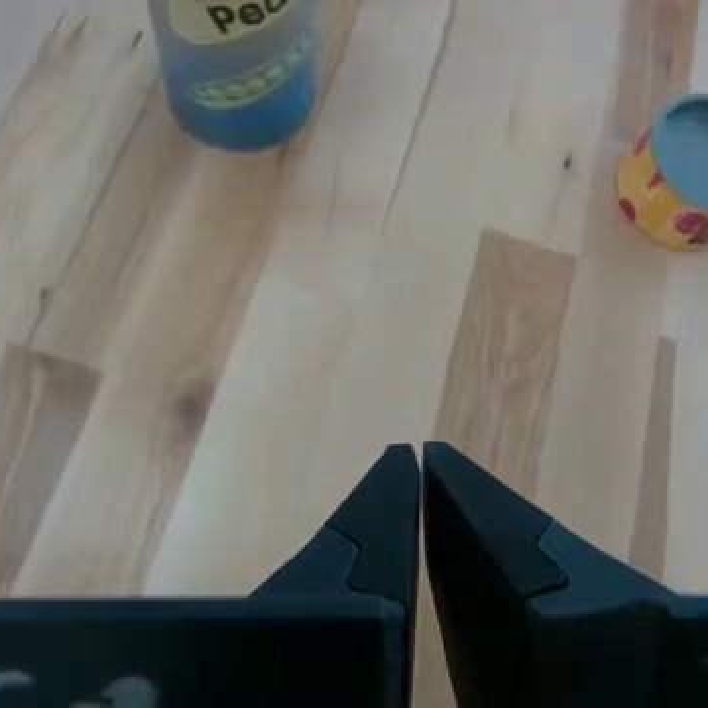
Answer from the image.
Tell me the gap between the fingertips and the yellow-and-red can @ (701, 170). [inches]
Answer: 10.0 inches.
From the wrist cam's point of view, where is the blue-labelled can @ (238, 69) relative to the gripper's aim, horizontally and vertically? [inches]
Answer: 2.2 inches to the left; 3.0 inches up.
After going 3 inches forward, am I still short of the blue-labelled can @ (238, 69)? (yes/no)
Answer: Yes.
